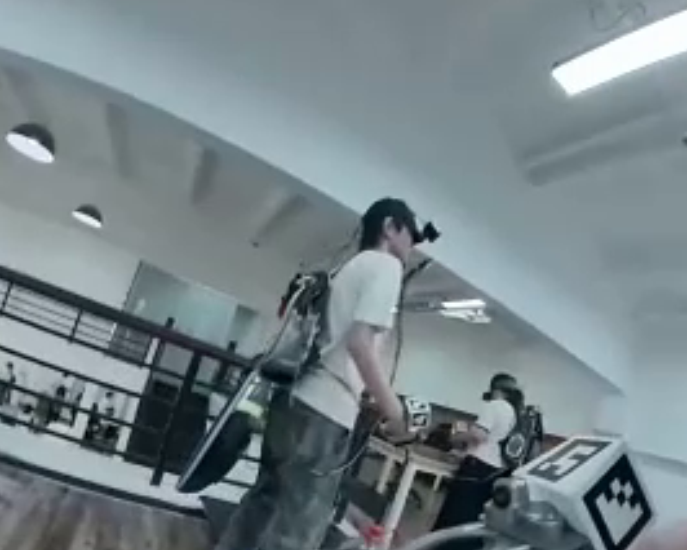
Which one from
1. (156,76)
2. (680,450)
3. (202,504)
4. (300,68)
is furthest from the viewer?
(680,450)

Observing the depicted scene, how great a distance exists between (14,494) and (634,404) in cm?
602.4

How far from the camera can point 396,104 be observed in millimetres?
2977

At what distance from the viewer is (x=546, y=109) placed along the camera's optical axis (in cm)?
296.3

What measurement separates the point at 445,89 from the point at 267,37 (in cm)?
149.6

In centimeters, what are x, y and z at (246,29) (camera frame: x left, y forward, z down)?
(61.7, 245.3, -164.7)

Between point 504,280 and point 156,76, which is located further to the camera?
point 504,280

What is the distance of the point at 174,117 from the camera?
7.262 feet

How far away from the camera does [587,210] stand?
360.5 cm

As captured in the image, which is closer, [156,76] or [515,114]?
[156,76]

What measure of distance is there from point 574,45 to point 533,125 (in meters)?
0.851

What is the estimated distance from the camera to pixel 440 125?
316.5 cm

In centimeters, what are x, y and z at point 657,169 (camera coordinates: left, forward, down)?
(-254.7, 278.0, -99.0)

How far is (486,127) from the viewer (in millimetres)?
3406

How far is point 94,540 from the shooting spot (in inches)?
47.64

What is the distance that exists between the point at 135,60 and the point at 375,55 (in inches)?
66.12

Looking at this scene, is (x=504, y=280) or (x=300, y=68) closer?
(x=300, y=68)

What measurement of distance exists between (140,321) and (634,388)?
18.061 ft

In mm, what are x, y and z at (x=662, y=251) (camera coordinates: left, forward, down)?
(-3292, 3493, -394)

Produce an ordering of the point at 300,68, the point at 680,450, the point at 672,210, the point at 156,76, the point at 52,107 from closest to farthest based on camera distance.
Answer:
the point at 156,76 < the point at 300,68 < the point at 672,210 < the point at 680,450 < the point at 52,107

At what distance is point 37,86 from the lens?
382.1 centimetres

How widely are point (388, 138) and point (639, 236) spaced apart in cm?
276.1

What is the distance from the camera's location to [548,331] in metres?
3.662
